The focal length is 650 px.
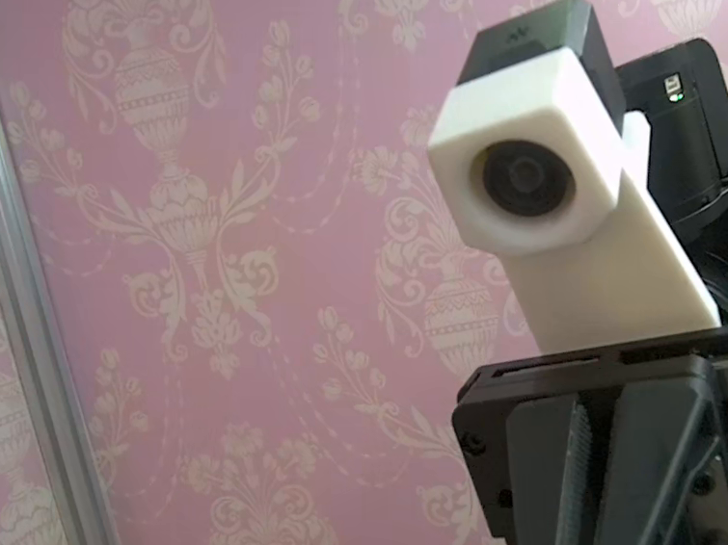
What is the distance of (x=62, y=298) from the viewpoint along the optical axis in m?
0.846

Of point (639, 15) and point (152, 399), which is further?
point (152, 399)

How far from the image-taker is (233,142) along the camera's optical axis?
0.753m

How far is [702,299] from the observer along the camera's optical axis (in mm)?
150

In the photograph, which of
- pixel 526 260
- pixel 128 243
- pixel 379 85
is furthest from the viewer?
pixel 128 243

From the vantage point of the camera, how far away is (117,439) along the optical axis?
2.786 feet

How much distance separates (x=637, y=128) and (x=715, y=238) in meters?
0.110

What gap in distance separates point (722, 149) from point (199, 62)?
62.1cm

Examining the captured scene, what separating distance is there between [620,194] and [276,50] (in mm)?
633

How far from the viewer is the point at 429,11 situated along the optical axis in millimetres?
663

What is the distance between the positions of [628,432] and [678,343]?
33 millimetres

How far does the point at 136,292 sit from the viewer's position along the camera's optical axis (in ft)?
2.671

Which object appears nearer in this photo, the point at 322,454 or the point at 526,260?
the point at 526,260

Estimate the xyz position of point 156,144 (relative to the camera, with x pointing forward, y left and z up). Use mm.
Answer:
(782, 204, 124)

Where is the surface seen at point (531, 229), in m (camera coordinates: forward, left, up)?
(0.141, -0.038, 0.009)

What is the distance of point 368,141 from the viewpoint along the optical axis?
70.2cm

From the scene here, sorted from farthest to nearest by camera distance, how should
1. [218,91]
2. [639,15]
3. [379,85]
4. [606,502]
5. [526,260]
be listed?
1. [218,91]
2. [379,85]
3. [639,15]
4. [526,260]
5. [606,502]

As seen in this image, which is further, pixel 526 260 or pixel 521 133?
pixel 526 260

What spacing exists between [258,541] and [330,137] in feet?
1.462

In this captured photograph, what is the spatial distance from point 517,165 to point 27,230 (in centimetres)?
80.2

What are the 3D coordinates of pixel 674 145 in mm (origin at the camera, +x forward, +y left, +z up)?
(209, -107, 42)

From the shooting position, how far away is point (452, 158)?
0.453 feet

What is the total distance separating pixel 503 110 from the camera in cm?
12.8
